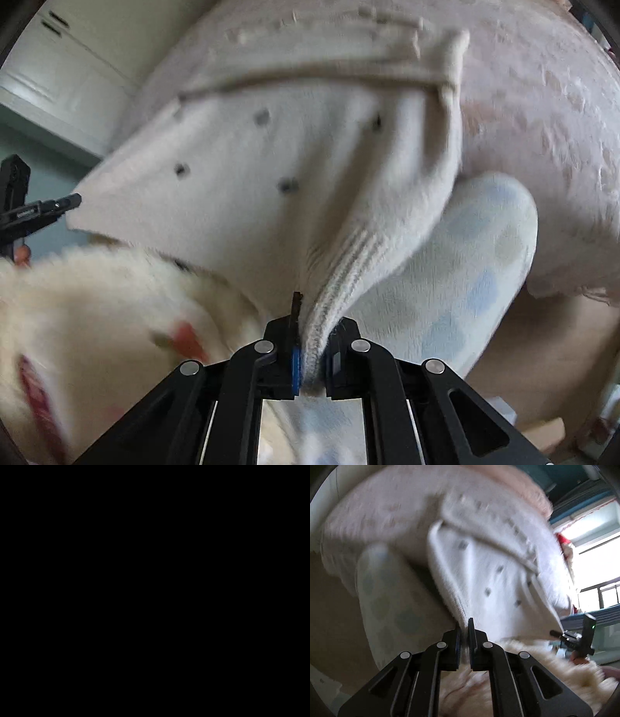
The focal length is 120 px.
<question>What's the range from the camera to the spot at [502, 496]? Use mm. Answer in JSON.</question>
<answer>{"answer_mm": 609}</answer>
<question>camera to the spot at [509, 522] distance pls
Use mm. Answer in JSON.</question>
<answer>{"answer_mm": 508}</answer>
<question>what is distance of the spot at [384, 573] to the camera
Use mm. Answer in JSON.</question>
<answer>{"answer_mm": 212}</answer>
